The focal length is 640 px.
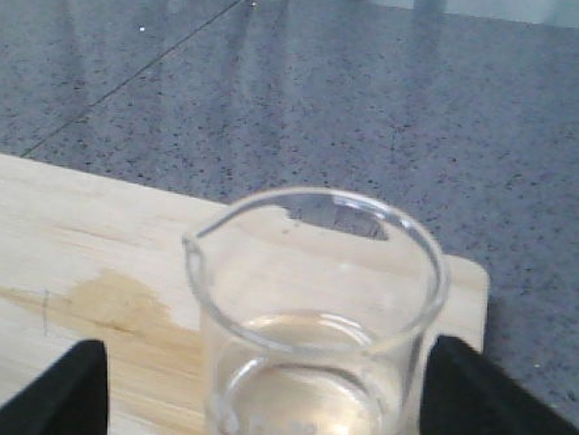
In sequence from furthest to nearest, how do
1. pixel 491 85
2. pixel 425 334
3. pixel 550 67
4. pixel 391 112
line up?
pixel 550 67, pixel 491 85, pixel 391 112, pixel 425 334

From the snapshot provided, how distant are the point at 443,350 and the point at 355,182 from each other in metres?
0.19

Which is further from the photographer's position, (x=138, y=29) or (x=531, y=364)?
(x=138, y=29)

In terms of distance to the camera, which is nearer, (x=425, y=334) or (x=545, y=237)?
(x=425, y=334)

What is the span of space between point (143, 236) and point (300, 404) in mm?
113

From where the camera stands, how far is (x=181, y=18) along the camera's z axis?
47.6 centimetres

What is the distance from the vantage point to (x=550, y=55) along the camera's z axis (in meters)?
0.44

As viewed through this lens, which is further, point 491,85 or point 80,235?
point 491,85

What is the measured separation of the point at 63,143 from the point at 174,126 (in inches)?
2.21

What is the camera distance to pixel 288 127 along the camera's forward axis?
0.34 metres

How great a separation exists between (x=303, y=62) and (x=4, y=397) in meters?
0.30

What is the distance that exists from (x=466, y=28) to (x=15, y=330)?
15.95 inches

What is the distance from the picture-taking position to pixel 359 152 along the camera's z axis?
318mm

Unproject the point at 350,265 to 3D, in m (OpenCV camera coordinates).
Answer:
(0.021, 0.016, 0.218)

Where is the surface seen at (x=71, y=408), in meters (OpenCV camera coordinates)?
(-0.031, 0.027, 0.092)

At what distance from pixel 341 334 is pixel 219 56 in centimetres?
27.4

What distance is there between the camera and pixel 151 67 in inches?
15.70

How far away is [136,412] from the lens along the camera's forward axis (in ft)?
0.53

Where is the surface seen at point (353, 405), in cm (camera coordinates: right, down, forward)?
(1.3, 3.8, 13.2)

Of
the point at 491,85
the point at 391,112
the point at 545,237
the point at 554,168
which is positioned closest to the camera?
the point at 545,237

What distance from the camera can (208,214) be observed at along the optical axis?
23.7 centimetres

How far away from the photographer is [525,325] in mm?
221

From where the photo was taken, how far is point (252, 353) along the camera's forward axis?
5.11 inches
